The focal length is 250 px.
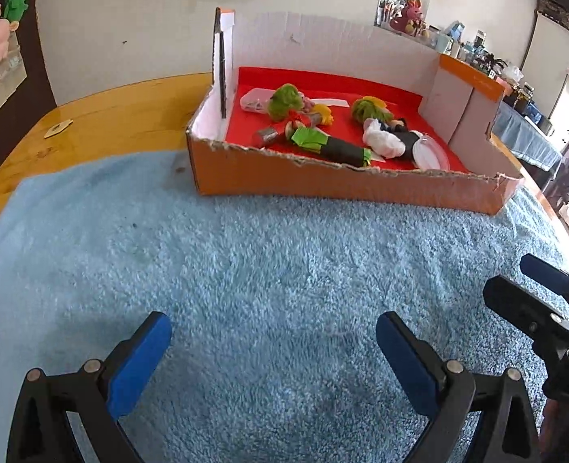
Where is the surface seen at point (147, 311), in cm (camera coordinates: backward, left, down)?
(-10.7, 6.9, 4.0)

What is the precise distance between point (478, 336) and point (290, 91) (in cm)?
24.3

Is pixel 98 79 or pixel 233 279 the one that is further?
pixel 98 79

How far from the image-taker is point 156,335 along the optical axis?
0.09 metres

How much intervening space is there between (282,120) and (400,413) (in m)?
0.24

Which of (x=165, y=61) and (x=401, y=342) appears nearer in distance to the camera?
(x=401, y=342)

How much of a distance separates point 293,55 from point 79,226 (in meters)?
0.29

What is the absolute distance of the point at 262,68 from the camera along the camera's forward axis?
257 millimetres

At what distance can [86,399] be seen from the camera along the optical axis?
1.61 inches

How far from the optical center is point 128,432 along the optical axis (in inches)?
2.66

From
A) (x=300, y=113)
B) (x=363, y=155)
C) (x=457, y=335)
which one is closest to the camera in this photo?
(x=457, y=335)

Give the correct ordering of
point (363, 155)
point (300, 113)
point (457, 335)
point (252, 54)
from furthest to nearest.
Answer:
point (252, 54) > point (300, 113) > point (363, 155) > point (457, 335)

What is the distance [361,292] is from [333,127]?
0.549 feet

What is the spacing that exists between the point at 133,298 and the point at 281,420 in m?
0.10

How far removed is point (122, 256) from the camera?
12.3 centimetres

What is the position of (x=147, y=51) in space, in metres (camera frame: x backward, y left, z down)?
(-0.291, 0.226, -0.311)

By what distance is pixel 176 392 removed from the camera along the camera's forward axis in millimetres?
86

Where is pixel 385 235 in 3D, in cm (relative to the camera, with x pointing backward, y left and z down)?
(-15.3, -6.6, 0.2)

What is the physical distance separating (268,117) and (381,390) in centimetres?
23.6

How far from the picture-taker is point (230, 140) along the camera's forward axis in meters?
0.19

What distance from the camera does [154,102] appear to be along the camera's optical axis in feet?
0.86

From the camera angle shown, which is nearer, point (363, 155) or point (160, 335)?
point (160, 335)

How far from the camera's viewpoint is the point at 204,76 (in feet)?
1.07
